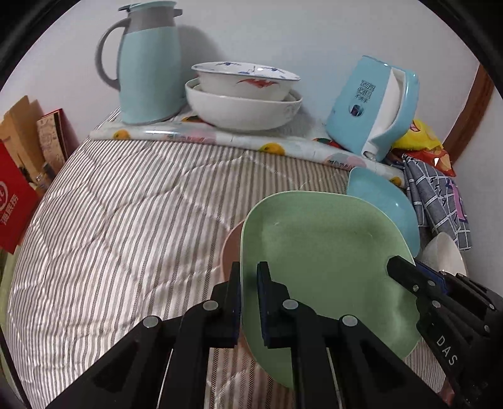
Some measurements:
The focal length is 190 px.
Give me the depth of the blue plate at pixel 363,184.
263 mm
